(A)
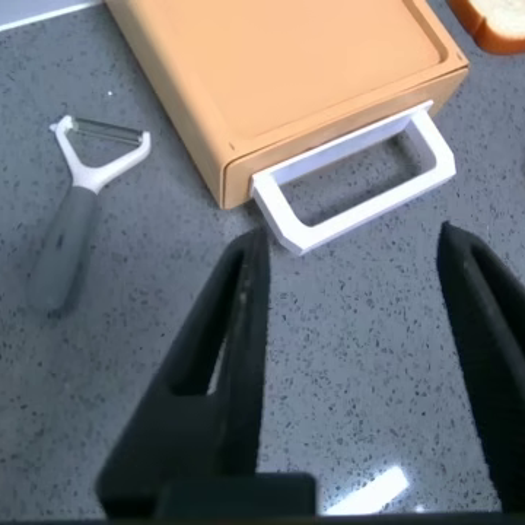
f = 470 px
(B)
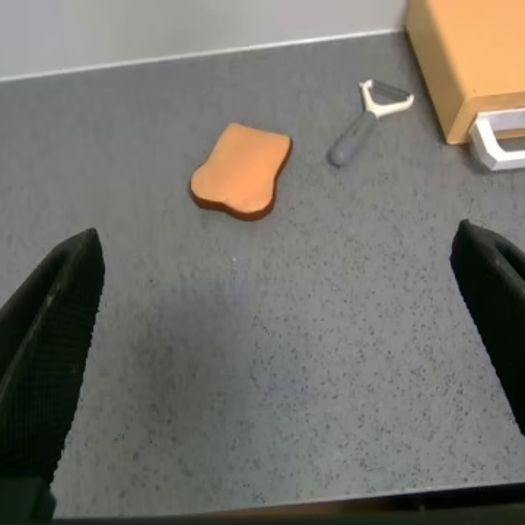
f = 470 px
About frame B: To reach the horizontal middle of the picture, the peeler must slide left.
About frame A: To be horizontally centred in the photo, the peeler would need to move right.
